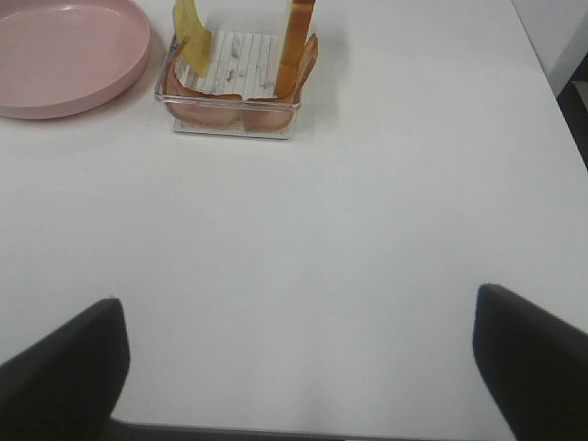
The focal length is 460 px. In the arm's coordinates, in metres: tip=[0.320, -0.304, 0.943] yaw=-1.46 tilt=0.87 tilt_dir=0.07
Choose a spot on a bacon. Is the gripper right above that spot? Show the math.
Bacon: at (225, 105)
Where the gripper would land: (270, 406)
Error right in the image ≈ -0.046 m
Error up in the image ≈ 0.253 m
Image right, in the arm's axes = (cos(yaw), sin(yaw)) = (cos(-1.46), sin(-1.46)) = (0.111, -0.994)
Image up, in the arm's axes = (-sin(yaw), cos(yaw)) = (0.994, 0.111)
Move = error right · image right + error up · image up = -0.046 · (0.111, -0.994) + 0.253 · (0.994, 0.111) = (0.246, 0.074) m
Goal = tip + move = (0.320, -0.304) + (0.246, 0.074) = (0.566, -0.230) m
Distance to move = √(0.246² + 0.074²) = 0.257 m
Lined up (within 0.02 m)? 0.257 ≥ 0.02, so no
